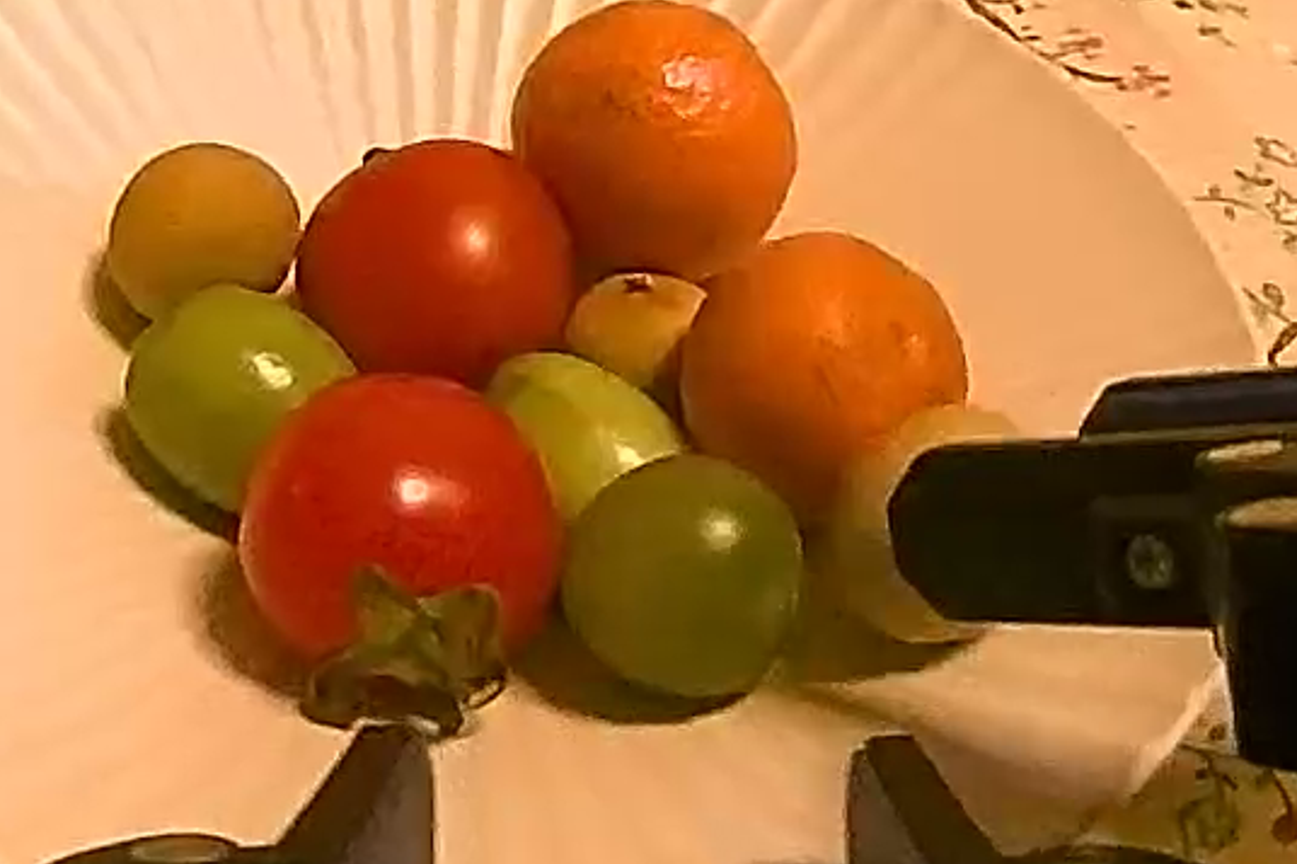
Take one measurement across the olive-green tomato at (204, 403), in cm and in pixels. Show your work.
True size ≈ 2.6 cm
Edge pixels: (155, 462), (288, 305)
Size in pixels = sqrt((288 - 155)^2 + (462 - 305)^2) = 206 px
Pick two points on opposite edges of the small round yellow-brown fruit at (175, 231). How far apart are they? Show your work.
True size ≈ 2.7 cm
Edge pixels: (105, 249), (295, 201)
Size in pixels = sqrt((295 - 105)^2 + (249 - 201)^2) = 196 px
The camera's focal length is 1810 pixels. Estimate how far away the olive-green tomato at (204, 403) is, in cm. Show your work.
Distance from the camera = focal length * true size / size in pixels = 1810 * 2.6 / 206 = 22.8 cm
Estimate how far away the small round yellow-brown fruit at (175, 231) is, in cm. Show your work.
Distance from the camera = focal length * true size / size in pixels = 1810 * 2.7 / 196 = 24.9 cm
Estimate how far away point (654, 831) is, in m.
0.183
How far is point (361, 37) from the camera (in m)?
0.291
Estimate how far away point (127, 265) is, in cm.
24.0
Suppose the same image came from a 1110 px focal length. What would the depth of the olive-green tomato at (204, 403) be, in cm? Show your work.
Distance from the camera = focal length * true size / size in pixels = 1110 * 2.6 / 206 = 14.0 cm
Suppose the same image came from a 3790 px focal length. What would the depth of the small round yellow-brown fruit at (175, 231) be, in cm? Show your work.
Distance from the camera = focal length * true size / size in pixels = 3790 * 2.7 / 196 = 52.2 cm
